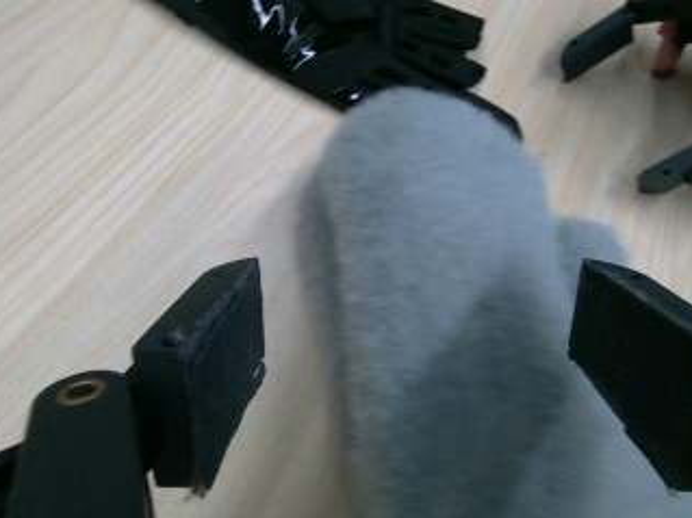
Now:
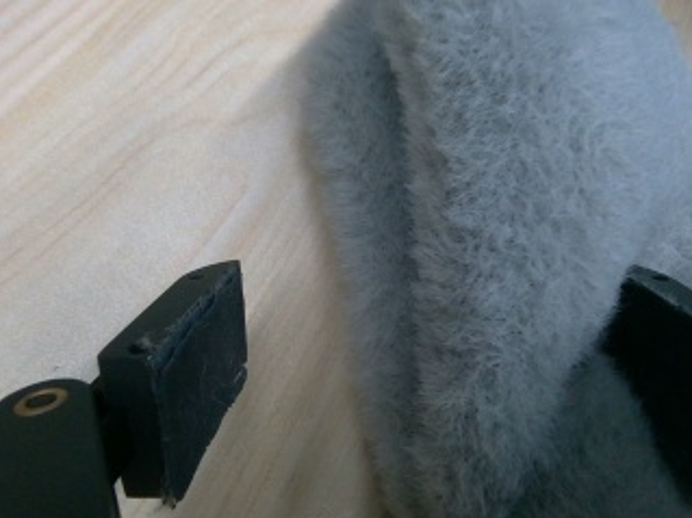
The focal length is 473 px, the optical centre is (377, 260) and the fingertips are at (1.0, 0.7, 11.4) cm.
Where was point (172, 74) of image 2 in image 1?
[212, 209]
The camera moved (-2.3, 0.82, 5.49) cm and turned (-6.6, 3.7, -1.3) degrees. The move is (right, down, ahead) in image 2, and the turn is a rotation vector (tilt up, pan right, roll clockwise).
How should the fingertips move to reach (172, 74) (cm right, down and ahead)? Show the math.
Match in image 1: (212, 209)
Lens distortion: small
Corrected for the turn = (212, 209) rotated by (6.6, -3.7, 1.3) degrees = (175, 147)
Disparity in y = 147 − 74 = 73 px
Pixels from centre = 147 − 260 = -113 px
Depth = (focal length × move down − pixels from centre × move ahead) ÷ disparity = (473 × 0.82 − (-113) × 5.49) ÷ 73 = (387.86 − (-620.37)) ÷ 73 = 1008.23 ÷ 73 = 13.8 cm
Right of the camera = (x − centre x) × depth ÷ focal length = (172 − 377) × 13.8 ÷ 473 = -6.0 cm
Down from the camera = (y − centre y) × depth ÷ focal length = (74 − 260) × 13.8 ÷ 473 = -5.4 cm
Offset = (right, down, depth) − fingertips = (-6.0, -5.4, 13.8) − (1.0, 0.7, 11.4) = (-7.0, -6.1, 2.4) cm
Is that point where the fingertips would close? no
